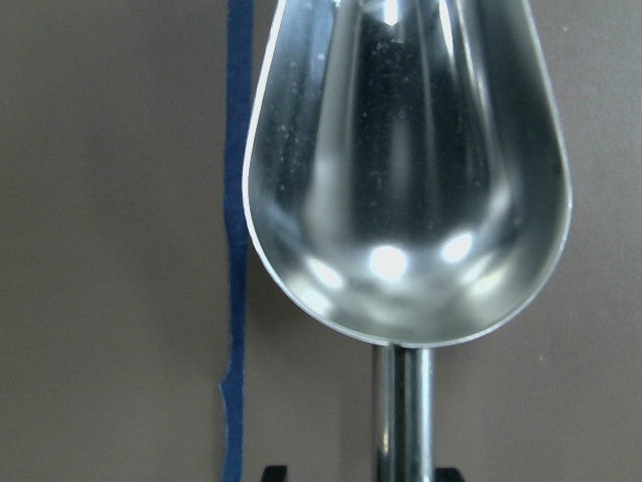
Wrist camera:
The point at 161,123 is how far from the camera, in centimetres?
17.8

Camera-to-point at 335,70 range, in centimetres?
16.9

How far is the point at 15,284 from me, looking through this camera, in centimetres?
17.9

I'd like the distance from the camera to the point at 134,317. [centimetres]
18.1

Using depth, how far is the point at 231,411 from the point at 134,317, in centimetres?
5.2

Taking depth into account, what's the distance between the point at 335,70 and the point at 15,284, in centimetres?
14.7

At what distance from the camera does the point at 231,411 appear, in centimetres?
18.3

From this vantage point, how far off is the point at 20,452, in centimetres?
18.2

